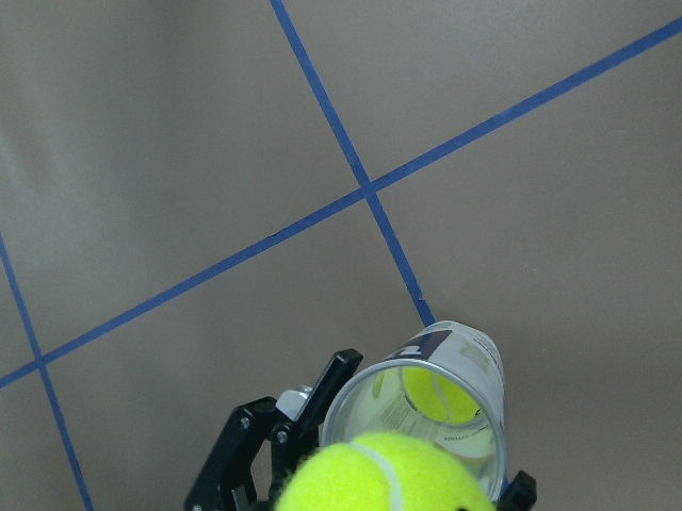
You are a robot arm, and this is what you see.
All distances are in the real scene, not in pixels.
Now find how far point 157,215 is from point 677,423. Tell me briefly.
Straight line: 47.2 cm.
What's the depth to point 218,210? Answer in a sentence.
That's 46.5 cm.
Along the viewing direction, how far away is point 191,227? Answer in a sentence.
The camera is 47.3 cm from point 191,227.
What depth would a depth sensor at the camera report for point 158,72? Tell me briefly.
48.6 cm.
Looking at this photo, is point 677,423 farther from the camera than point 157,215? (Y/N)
N.
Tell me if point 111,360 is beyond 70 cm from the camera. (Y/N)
N.
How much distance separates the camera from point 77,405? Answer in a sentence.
Point 77,405 sits about 51.0 cm away.
